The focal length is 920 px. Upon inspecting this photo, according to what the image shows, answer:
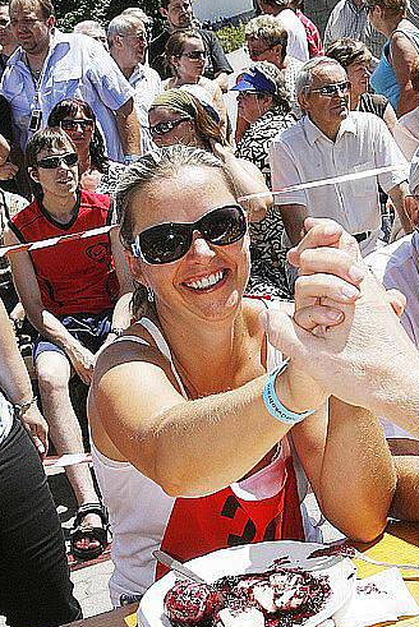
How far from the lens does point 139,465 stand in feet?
6.20

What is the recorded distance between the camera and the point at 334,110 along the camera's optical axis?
560 centimetres

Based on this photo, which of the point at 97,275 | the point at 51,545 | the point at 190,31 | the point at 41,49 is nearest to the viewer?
the point at 51,545

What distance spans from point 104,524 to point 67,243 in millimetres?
1567

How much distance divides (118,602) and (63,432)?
2.59m

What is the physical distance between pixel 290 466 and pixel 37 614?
1.00 metres

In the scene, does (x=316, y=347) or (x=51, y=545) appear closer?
(x=316, y=347)

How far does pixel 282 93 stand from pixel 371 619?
16.8ft

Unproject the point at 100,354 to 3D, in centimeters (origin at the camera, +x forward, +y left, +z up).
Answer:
(227, 27, -10)

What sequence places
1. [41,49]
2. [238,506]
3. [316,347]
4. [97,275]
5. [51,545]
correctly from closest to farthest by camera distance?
[316,347] → [238,506] → [51,545] → [97,275] → [41,49]

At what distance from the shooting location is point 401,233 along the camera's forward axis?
18.2 ft

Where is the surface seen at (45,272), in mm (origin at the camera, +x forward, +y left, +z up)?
(5081, 908, 226)

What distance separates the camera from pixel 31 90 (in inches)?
256

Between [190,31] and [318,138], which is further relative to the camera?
[190,31]

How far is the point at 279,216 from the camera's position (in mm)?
5534

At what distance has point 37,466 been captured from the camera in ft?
9.12

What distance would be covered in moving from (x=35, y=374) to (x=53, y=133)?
1.38m

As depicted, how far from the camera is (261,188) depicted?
5417 millimetres

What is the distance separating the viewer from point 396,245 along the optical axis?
2.77 meters

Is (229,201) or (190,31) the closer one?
(229,201)

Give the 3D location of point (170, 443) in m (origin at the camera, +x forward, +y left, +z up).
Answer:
(1.77, 0.07, -0.25)

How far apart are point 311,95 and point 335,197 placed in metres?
0.64

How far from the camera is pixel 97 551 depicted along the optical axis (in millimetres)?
4341
